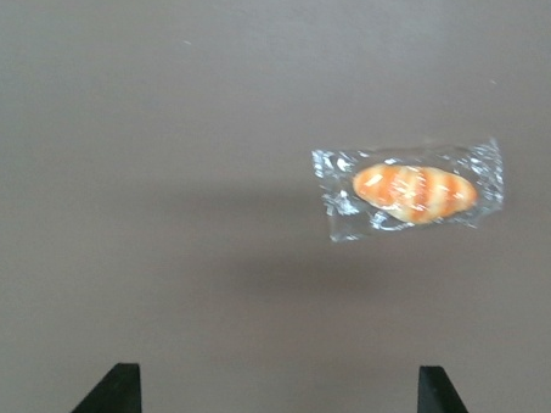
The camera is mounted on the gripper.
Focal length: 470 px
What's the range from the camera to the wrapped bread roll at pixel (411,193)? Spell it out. Nineteen inches.
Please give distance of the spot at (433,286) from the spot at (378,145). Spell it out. Seven inches.
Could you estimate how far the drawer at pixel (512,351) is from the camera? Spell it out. Drawer not found.
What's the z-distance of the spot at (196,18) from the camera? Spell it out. Twenty inches.
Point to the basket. Not in frame.
